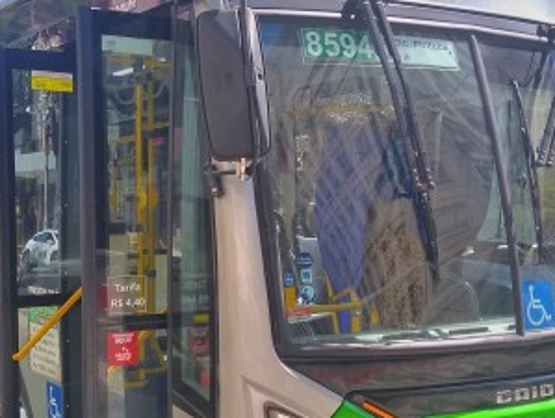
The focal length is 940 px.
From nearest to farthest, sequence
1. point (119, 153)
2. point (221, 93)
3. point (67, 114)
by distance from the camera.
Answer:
1. point (221, 93)
2. point (119, 153)
3. point (67, 114)

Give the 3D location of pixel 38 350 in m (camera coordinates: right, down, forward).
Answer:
(-1.32, 0.78, 5.08)

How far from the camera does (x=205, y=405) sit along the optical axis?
3587mm

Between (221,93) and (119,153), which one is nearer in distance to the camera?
(221,93)

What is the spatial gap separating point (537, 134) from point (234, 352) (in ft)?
5.57

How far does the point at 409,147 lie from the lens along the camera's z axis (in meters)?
3.74

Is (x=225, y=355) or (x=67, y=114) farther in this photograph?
(x=67, y=114)

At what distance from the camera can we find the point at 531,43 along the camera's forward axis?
170 inches

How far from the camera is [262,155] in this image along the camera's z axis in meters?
3.40

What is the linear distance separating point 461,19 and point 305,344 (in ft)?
5.25

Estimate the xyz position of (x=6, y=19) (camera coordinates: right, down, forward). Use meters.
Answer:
(-1.64, -1.14, 5.70)

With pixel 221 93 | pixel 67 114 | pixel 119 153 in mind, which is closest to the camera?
pixel 221 93

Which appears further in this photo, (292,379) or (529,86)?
(529,86)

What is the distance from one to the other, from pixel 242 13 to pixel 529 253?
5.20 feet

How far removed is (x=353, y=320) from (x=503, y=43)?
1.47 metres

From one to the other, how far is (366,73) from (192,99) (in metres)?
0.70

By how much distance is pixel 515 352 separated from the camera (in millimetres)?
3834

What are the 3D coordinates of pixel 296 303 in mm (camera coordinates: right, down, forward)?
(70, 359, 3535)

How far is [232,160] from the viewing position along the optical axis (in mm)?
3430

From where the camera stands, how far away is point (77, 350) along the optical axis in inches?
189

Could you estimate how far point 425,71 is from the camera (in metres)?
3.91

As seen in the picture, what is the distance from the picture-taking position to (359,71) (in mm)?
3753

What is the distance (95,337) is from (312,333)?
924 millimetres
